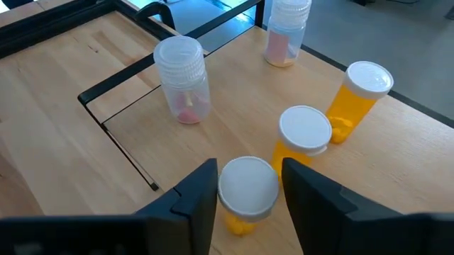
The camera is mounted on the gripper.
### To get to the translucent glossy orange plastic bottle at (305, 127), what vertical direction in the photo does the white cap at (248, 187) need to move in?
Up

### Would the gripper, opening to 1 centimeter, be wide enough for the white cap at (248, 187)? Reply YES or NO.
NO

